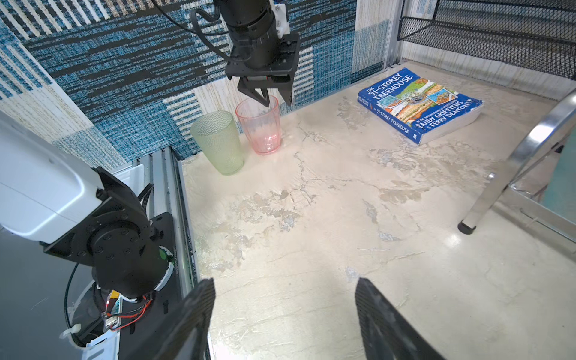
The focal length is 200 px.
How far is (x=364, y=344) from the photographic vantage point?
3.35 inches

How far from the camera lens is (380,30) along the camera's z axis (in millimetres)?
603

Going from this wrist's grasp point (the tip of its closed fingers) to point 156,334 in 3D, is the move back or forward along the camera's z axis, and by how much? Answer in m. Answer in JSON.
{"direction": "back", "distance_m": 0.032}

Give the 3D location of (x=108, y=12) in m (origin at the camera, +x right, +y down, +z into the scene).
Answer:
(-0.300, -0.264, 0.345)

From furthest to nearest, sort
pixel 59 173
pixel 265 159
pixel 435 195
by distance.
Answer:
1. pixel 265 159
2. pixel 435 195
3. pixel 59 173

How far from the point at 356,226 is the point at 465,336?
0.143m

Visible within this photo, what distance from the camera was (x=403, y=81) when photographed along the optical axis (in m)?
0.471

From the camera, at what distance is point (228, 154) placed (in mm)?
370

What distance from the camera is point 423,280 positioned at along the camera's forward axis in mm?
233

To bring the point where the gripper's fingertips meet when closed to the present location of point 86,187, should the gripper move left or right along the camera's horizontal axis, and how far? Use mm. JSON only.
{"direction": "left", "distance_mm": 163}

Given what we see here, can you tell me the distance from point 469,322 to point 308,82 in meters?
0.568

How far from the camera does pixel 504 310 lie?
8.04 inches

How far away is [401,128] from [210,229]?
39.5 cm

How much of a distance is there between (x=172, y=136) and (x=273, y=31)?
378 mm

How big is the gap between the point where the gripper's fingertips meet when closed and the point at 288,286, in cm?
17.6

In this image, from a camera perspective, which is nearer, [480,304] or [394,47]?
[480,304]

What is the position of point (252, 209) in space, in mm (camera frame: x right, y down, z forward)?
(-55, 50, 340)

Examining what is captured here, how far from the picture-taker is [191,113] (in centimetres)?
49.7

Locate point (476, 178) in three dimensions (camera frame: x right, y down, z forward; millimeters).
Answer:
(292, 1, 308)

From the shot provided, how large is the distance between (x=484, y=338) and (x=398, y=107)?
0.362 metres

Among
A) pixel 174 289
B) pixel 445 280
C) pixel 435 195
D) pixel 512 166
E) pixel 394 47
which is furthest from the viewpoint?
pixel 394 47

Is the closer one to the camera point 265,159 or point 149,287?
point 149,287

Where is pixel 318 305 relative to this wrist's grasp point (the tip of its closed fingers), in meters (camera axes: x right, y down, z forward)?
(0.040, 0.087, 0.140)

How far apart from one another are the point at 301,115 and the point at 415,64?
384 mm

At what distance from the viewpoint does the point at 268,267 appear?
272mm

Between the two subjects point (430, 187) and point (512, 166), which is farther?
point (430, 187)

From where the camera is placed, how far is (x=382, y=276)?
0.242 m
